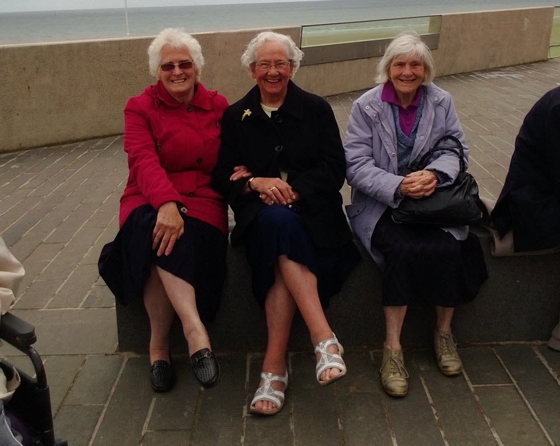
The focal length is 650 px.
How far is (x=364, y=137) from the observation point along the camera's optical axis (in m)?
3.26

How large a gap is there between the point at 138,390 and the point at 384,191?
148cm

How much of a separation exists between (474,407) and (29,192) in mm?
4615

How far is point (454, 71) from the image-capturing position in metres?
12.8

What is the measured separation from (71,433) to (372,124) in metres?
1.99

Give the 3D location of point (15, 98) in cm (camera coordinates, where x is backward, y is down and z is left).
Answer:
(-745, -142, 303)

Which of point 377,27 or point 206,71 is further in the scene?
point 377,27

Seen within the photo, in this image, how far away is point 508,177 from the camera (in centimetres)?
320

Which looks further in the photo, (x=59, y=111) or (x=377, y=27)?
(x=377, y=27)

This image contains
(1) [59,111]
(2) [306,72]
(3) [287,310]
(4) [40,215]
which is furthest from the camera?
(2) [306,72]

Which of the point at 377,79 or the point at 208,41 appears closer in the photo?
the point at 377,79

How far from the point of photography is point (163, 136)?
130 inches

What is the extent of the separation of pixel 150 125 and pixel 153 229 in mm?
633

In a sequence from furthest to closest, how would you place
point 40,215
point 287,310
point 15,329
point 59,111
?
point 59,111, point 40,215, point 287,310, point 15,329

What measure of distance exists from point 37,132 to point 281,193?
554 cm

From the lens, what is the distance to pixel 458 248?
120 inches

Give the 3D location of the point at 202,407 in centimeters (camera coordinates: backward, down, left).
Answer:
(-291, 82, 35)

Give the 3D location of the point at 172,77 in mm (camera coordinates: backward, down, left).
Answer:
(-3248, -726, 537)

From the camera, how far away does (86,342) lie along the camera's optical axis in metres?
3.44

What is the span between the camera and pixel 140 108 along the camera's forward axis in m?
3.30

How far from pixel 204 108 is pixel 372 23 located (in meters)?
8.64

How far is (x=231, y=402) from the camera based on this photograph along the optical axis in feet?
9.68

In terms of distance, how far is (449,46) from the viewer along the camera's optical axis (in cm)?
1251
